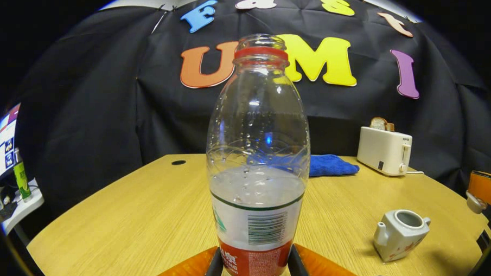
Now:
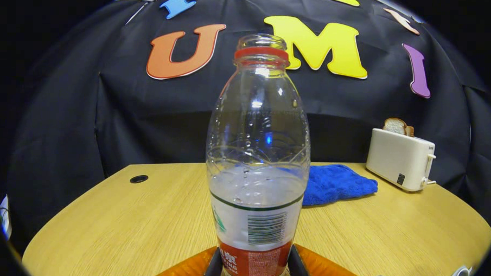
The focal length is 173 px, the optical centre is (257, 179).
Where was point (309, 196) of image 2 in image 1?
hidden
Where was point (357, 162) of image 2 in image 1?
[349, 156]
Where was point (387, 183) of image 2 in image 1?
[370, 169]
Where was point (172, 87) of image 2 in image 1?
[203, 94]
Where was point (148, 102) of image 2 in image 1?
[181, 106]
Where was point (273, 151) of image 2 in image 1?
moved
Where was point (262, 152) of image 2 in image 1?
moved
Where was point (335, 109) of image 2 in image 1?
[331, 112]
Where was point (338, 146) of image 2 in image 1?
[335, 142]
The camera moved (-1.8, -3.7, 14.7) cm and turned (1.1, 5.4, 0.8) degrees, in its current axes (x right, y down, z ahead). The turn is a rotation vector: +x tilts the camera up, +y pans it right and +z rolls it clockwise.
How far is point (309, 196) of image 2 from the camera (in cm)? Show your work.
Match in image 1: hidden, so can't triangulate
Depth by eye ≈ 29.4 cm
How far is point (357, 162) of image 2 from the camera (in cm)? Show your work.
Match in image 1: (349, 156)
Lens distortion: too large to triangulate
Depth by eye ≈ 55.5 cm
